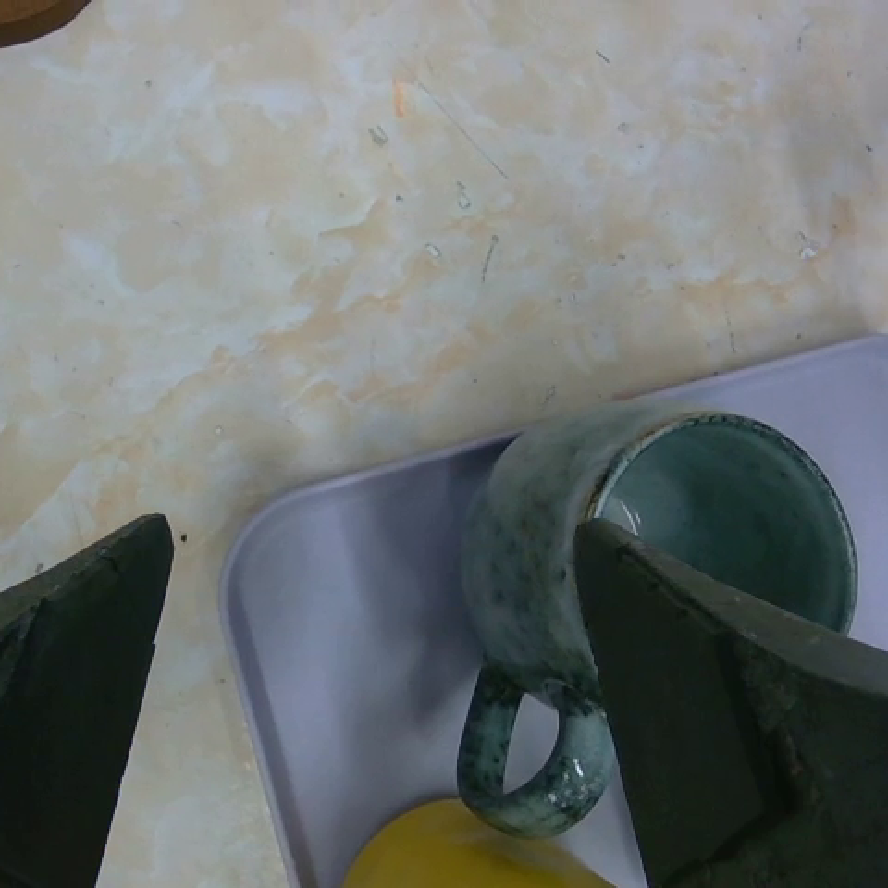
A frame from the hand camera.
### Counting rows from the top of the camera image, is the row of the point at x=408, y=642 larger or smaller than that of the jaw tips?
Larger

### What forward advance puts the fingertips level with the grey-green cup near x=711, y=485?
About 0.05 m

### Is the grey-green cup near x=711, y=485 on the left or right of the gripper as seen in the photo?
Right

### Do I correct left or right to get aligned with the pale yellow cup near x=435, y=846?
Right

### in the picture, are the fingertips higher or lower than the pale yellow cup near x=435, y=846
Higher

